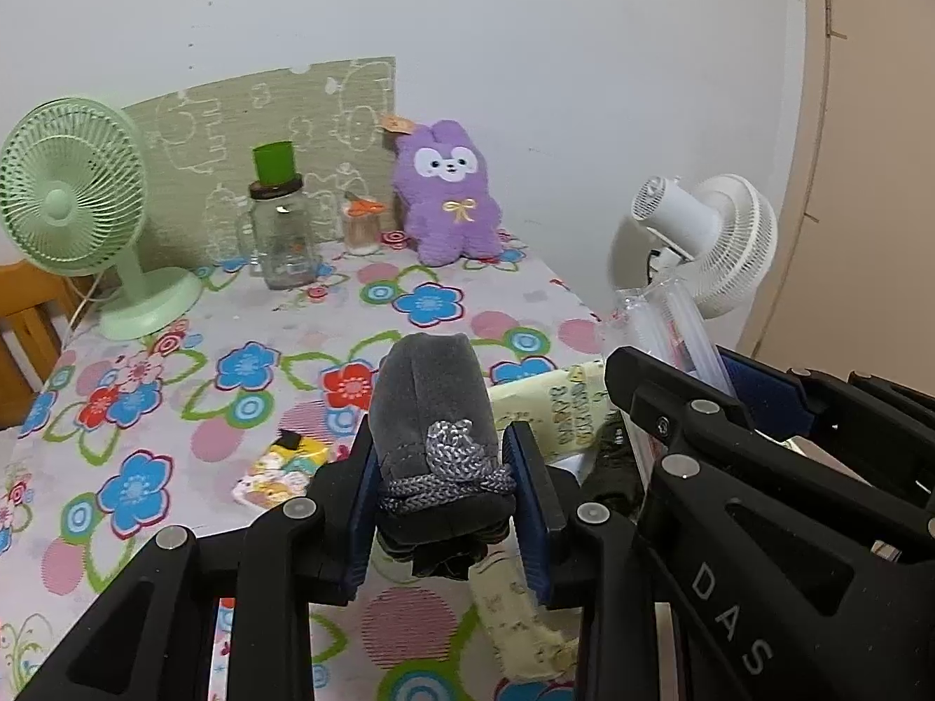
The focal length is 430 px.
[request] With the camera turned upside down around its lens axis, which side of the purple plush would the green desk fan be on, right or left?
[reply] right
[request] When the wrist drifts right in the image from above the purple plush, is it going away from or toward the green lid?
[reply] away from
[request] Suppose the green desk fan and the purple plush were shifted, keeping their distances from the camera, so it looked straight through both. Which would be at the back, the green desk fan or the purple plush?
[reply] the purple plush
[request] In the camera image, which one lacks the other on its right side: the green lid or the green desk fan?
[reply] the green lid
